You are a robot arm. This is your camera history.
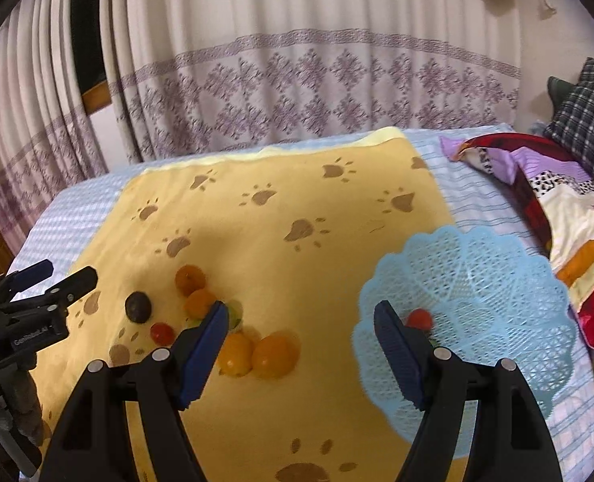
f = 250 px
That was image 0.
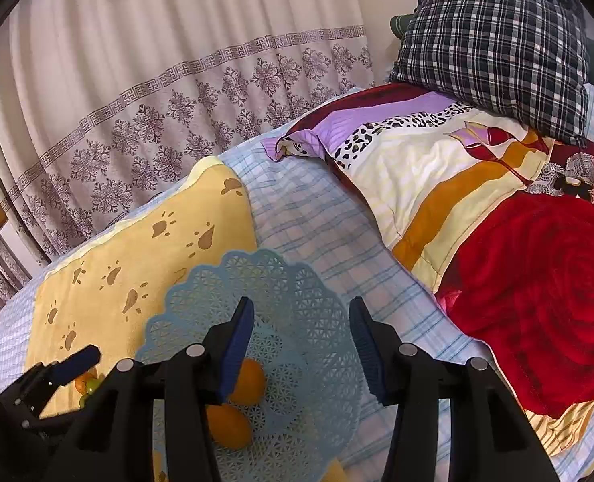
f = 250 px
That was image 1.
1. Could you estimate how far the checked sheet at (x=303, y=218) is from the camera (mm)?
331 mm or so.
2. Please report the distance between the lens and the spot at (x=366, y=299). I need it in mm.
I'd say 222 mm.
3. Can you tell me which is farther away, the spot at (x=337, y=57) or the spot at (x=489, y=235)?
The spot at (x=337, y=57) sits farther back.
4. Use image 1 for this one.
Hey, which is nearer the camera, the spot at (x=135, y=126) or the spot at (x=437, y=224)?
The closer one is the spot at (x=437, y=224).
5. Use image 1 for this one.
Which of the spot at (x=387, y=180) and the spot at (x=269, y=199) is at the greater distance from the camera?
The spot at (x=269, y=199) is farther.
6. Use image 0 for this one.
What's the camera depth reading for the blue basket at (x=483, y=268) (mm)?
Somewhere near 203 mm.
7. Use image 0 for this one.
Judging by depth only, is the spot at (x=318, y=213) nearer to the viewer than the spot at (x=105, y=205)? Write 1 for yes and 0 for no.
1
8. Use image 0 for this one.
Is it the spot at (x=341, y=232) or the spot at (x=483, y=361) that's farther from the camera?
I'd go with the spot at (x=341, y=232).
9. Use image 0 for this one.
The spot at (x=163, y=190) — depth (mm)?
That's 461 mm.
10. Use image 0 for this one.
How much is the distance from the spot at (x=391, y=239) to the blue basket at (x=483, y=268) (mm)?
I'd say 120 mm.
